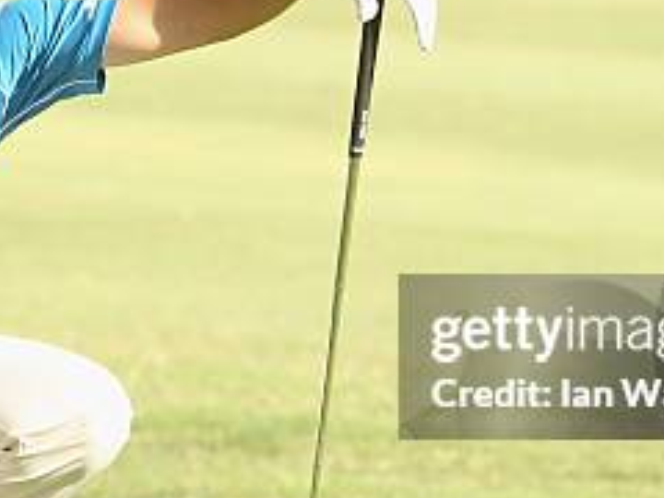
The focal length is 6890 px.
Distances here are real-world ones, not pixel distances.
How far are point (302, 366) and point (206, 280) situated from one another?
180 inches

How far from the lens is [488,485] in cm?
2519

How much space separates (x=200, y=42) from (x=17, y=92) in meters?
0.63

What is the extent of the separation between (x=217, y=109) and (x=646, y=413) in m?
30.0

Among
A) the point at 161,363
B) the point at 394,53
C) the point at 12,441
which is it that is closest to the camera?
the point at 12,441

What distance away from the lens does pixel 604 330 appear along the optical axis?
1522 cm

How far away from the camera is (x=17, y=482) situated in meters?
13.2

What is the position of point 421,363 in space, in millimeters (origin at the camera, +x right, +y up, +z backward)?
(199, -254, -15242)

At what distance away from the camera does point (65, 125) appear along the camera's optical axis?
4457 cm

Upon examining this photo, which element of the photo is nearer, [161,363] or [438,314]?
[438,314]

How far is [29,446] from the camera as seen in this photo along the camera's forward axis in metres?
13.1

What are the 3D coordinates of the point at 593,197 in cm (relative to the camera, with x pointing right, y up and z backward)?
(145, 28, -3824)

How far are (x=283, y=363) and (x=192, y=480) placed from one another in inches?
212

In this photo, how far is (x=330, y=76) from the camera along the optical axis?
1851 inches

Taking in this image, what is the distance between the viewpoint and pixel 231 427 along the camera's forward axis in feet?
87.9

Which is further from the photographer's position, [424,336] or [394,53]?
[394,53]

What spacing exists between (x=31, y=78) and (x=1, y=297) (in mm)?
19429

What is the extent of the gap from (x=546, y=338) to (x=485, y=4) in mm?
36889

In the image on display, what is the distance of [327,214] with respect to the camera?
124 ft

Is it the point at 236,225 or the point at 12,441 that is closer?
the point at 12,441

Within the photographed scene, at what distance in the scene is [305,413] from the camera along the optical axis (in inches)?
1090

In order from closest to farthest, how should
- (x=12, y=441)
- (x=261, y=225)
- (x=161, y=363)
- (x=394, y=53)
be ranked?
(x=12, y=441), (x=161, y=363), (x=261, y=225), (x=394, y=53)

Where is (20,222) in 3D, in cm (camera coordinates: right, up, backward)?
(-172, 15, -3804)
